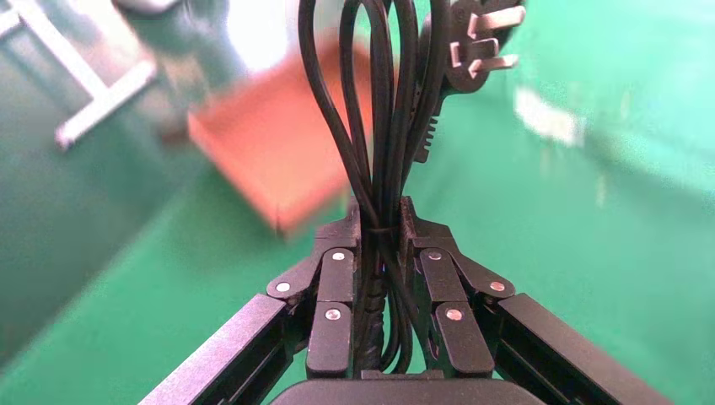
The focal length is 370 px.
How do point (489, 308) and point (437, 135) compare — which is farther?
point (437, 135)

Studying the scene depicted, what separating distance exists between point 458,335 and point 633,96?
1.584ft

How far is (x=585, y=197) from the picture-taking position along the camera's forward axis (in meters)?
0.38

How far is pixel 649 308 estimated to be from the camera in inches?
13.04

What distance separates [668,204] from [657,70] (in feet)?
0.61

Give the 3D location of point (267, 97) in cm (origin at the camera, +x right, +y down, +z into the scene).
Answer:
(-11.7, -14.2, 47.3)

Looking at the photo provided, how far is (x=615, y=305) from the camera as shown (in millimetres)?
334

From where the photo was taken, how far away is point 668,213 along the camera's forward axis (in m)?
0.37

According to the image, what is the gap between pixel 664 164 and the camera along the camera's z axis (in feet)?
1.28

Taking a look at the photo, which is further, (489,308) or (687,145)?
(687,145)

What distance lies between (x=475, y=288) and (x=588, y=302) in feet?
0.98

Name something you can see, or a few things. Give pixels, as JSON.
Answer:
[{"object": "cord", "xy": [379, 110]}]

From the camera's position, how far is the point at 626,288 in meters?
0.34

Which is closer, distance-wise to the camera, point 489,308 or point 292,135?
point 489,308

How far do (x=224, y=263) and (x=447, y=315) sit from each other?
13.04 inches

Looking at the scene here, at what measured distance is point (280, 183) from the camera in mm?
412

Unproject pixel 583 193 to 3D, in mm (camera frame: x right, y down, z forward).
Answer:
(237, -14, 382)

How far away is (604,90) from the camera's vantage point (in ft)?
1.43
